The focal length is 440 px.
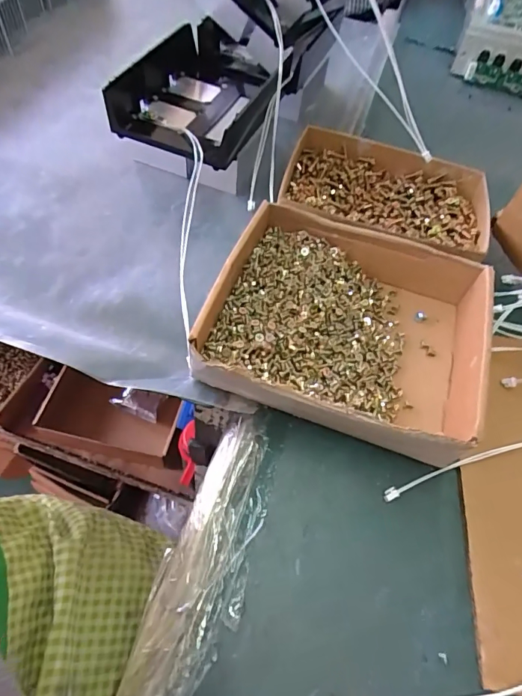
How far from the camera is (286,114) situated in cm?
56.7

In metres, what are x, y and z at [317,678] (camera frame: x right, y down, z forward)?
(0.034, 0.196, 0.264)

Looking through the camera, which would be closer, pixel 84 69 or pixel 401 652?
pixel 401 652

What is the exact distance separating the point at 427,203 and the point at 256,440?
1.083 feet

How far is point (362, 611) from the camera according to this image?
0.937ft

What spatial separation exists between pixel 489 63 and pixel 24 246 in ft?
2.293

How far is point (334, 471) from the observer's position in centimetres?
33.3

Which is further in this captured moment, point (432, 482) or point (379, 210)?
point (379, 210)

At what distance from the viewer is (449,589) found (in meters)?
0.297

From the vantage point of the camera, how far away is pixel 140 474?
0.734 m

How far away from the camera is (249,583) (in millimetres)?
286

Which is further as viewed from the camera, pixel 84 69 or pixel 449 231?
pixel 84 69

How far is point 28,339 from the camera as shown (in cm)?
36.4

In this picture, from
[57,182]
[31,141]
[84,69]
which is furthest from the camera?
[84,69]

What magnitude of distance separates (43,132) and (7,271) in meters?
0.257

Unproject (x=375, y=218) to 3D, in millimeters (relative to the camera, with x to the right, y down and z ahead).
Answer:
(121, -137, 468)

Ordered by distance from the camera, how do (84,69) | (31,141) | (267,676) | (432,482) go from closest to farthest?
(267,676)
(432,482)
(31,141)
(84,69)

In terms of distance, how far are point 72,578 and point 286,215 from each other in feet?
1.196

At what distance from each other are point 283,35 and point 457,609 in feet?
1.779

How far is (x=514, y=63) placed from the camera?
0.664 meters

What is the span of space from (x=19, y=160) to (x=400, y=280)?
459 millimetres

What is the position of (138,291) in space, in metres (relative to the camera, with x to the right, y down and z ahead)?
(-0.114, -0.053, 0.416)

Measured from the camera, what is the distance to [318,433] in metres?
0.347
